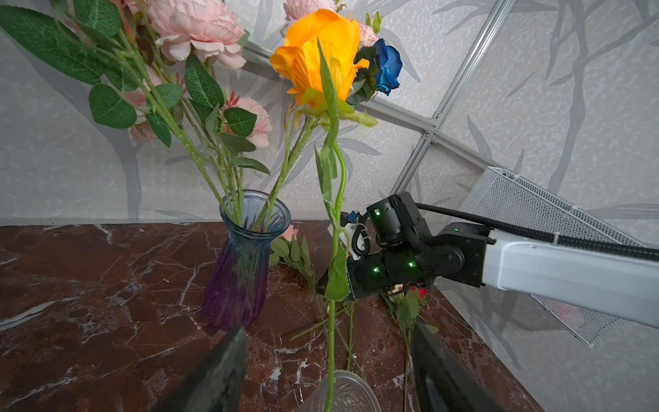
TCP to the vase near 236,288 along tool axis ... 8.2 in
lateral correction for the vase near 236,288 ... Left
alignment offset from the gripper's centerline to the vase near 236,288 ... Left by 5.5 in / down by 7.1 in
